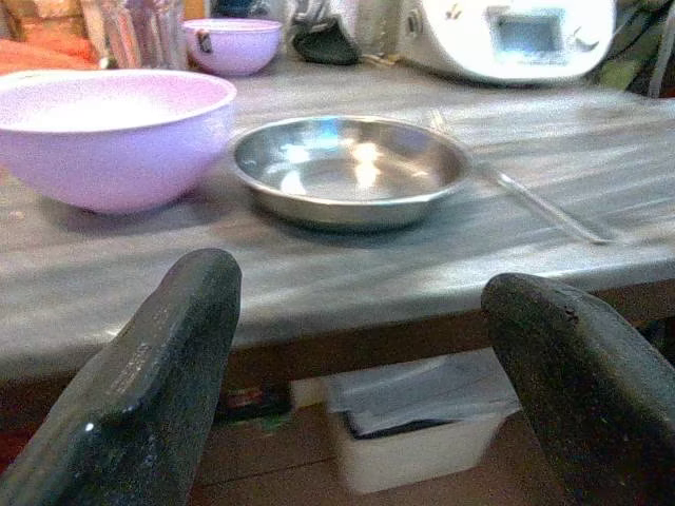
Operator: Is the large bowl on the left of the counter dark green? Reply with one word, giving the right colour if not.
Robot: Purple
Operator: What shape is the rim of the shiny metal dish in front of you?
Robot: Round
Operator: What's the camera's distance to the steel bowl @ (351,170)?
Robot: 0.315 m
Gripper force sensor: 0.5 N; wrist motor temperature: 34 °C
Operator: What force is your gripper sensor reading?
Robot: 0.5 N
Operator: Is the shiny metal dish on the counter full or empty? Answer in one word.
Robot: Empty
